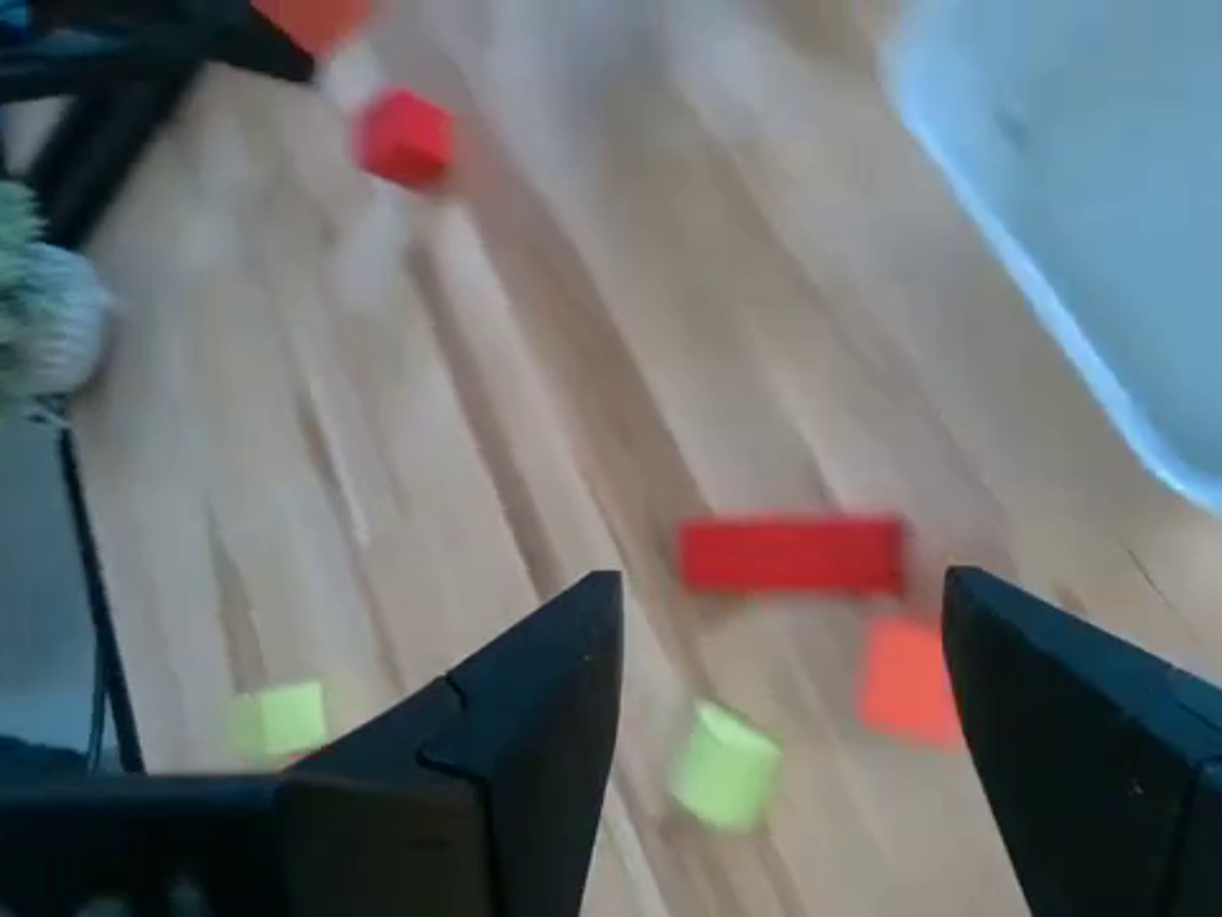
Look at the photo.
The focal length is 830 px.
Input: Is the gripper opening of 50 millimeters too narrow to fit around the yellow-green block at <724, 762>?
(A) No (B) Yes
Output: (A)
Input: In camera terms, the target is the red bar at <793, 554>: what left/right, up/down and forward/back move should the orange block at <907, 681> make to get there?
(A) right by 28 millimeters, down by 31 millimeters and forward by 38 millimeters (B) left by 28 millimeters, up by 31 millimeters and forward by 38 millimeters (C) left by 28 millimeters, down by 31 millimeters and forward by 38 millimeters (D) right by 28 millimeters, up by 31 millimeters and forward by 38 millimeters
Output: (B)
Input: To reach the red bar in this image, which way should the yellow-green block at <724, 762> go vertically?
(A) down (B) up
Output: (B)
